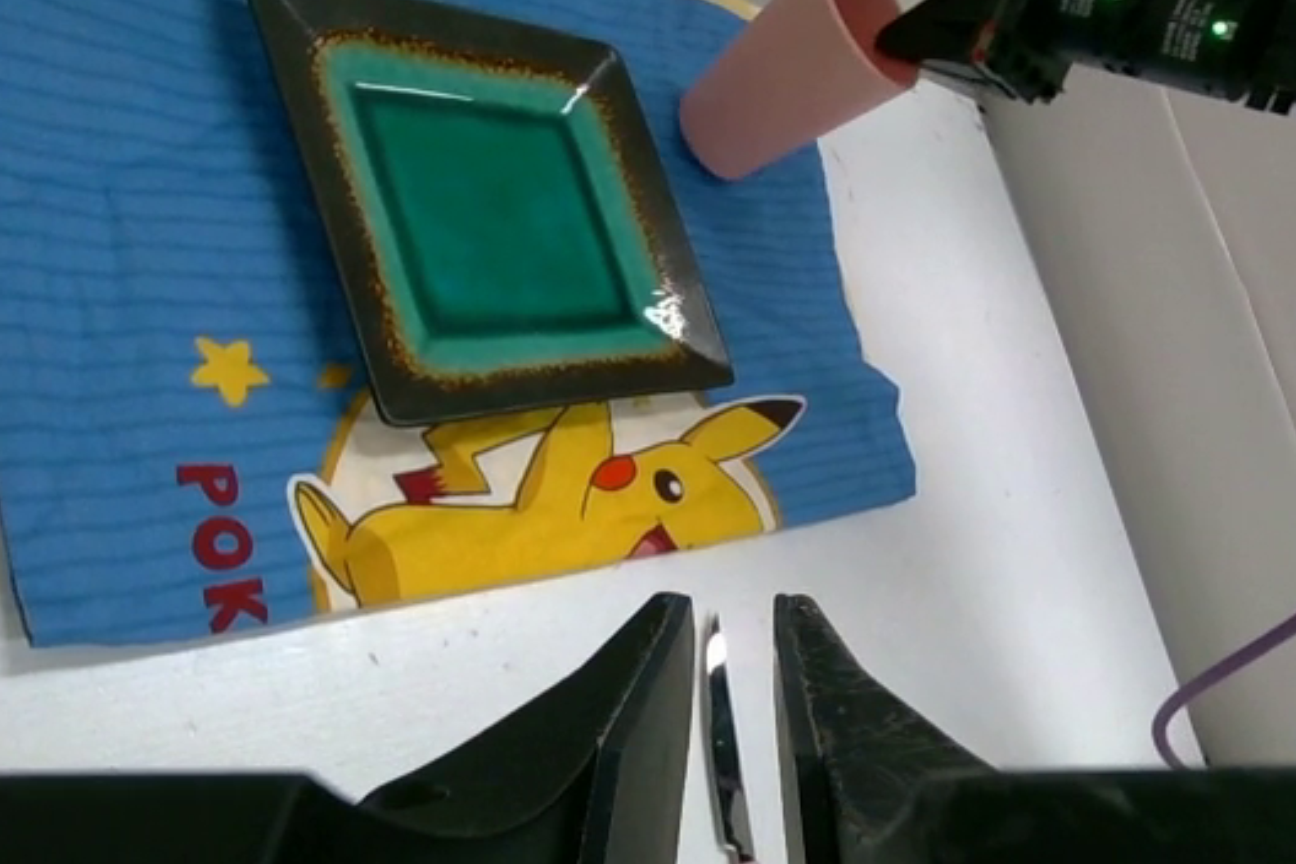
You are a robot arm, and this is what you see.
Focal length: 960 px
1. Point to the cup, then give the depth in centimetres. It may not be in the frame, in which case answer "skip".
x=786, y=96, 53.4 centimetres
2. Point to a knife. It may not be in the frame, in which case answer "skip".
x=730, y=786
3. Point to the plate. It may not be in the frame, in which case answer "skip".
x=489, y=200
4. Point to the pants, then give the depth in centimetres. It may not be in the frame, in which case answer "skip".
skip
